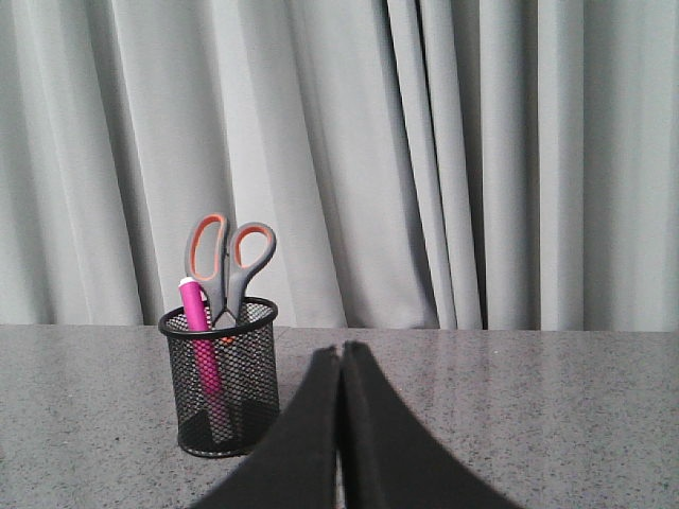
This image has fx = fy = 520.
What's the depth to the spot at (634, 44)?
That's 539mm.

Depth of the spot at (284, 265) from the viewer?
Depth: 647mm.

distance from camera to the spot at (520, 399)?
I'd estimate 439mm.

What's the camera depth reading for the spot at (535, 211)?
The camera is 597mm from the spot at (535, 211).

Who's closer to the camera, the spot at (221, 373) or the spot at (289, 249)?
The spot at (221, 373) is nearer.

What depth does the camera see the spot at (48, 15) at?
Depth: 632mm.

